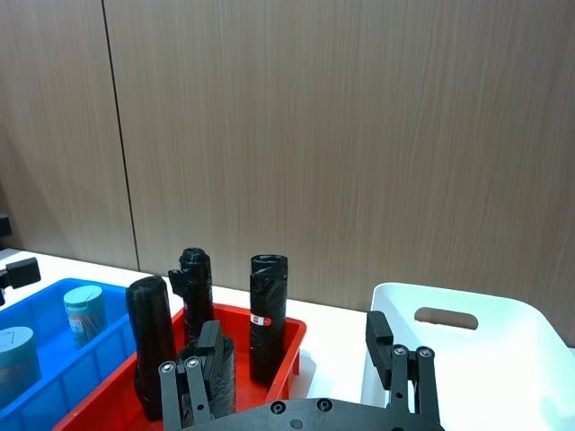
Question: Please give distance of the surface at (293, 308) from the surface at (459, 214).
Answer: 31.7 cm

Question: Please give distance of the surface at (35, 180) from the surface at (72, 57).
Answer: 28.7 cm

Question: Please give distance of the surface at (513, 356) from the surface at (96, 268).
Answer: 77.0 cm

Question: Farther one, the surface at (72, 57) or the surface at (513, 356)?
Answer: The surface at (72, 57)

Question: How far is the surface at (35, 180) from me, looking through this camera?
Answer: 75.5 cm

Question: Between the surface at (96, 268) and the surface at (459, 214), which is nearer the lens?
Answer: The surface at (459, 214)

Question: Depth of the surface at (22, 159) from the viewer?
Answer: 74.6 cm

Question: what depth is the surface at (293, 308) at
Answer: 63.3 cm

